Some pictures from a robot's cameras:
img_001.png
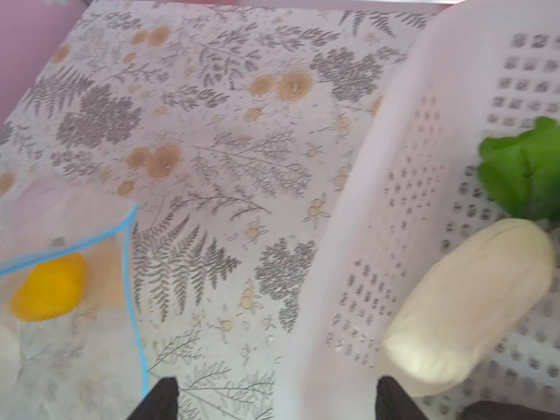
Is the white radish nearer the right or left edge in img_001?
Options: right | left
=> right
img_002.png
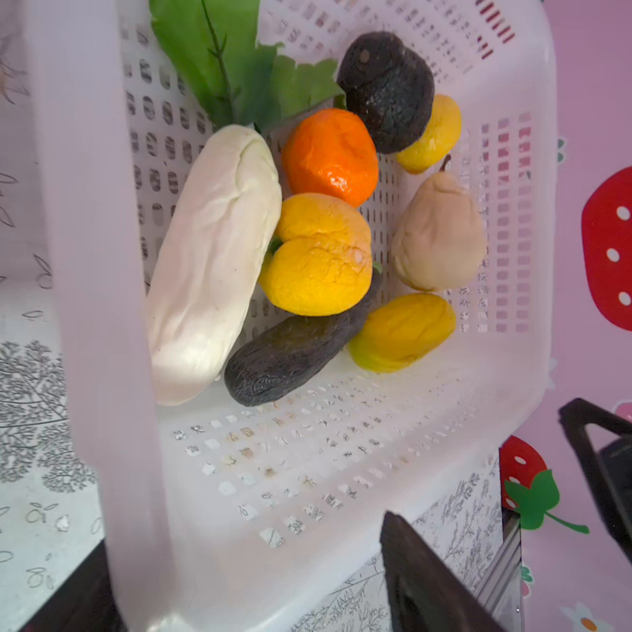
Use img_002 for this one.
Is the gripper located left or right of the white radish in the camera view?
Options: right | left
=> right
